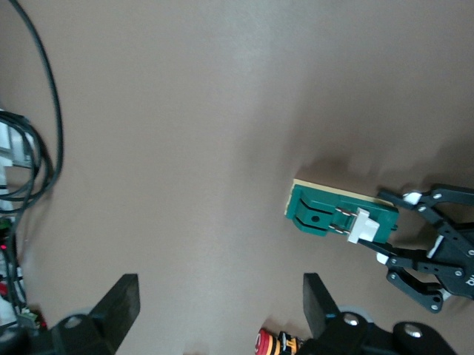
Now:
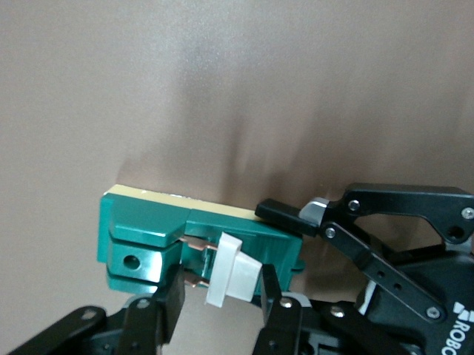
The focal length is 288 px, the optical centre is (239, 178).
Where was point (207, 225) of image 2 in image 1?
[349, 203]
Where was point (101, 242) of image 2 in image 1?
[289, 208]
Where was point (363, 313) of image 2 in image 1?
[433, 252]
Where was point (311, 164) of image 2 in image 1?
[408, 172]
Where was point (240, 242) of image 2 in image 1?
[369, 212]
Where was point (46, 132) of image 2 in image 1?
[261, 149]
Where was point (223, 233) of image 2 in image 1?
[358, 207]
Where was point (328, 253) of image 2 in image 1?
[411, 221]
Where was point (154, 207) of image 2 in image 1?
[322, 192]
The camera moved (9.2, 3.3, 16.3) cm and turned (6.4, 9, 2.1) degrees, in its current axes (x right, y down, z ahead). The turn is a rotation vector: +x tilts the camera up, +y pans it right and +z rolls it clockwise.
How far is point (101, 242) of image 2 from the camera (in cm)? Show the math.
Same point in image 1: (289, 208)
Lens distortion: small
Corrected for the turn = (289, 208) rotated by (-6.4, -9, -2.1) degrees = (245, 239)
Parallax in x = 245 - 101 = 144 px
Pixels from centre = 245 - 239 = 6 px
Depth = (focal length * move right - pixels from centre * move ahead) / parallax = (288 * 9.2 - 6 * 16.3) / 144 = (2649.6 - 97.8) / 144 = 2551.8 / 144 = 17.7 cm
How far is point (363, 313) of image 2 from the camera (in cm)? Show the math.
Same point in image 1: (433, 252)
Lens distortion: small
Corrected for the turn = (433, 252) rotated by (-6.4, -9, -2.1) degrees = (381, 273)
Parallax in y = 273 - 313 = -40 px
Pixels from centre = 273 - 178 = 95 px
Depth = (focal length * move down - pixels from centre * move ahead) / parallax = (288 * 3.3 - 95 * 16.3) / (-40) = (950.4 - 1548.5) / (-40) = -598.1 / (-40) = 15.0 cm
